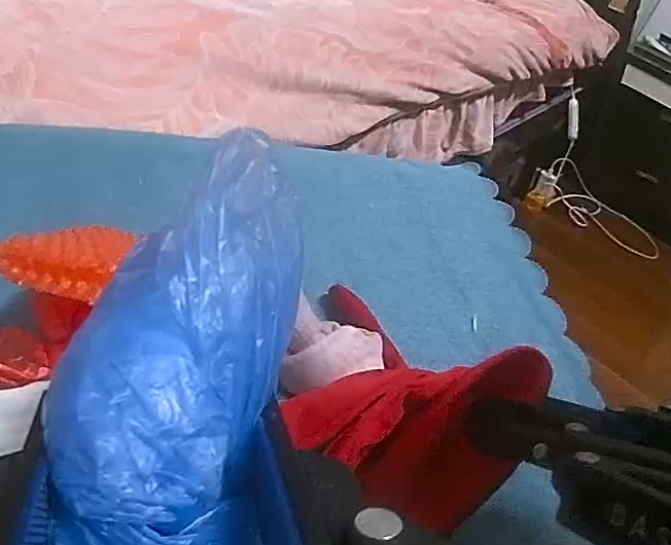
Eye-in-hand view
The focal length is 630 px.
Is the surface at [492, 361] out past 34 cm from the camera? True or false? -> False
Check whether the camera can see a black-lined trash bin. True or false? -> False
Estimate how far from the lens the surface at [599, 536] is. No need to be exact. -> It's roughly 13 cm from the lens.
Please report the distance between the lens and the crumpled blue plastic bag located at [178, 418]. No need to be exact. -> 10 cm or so.
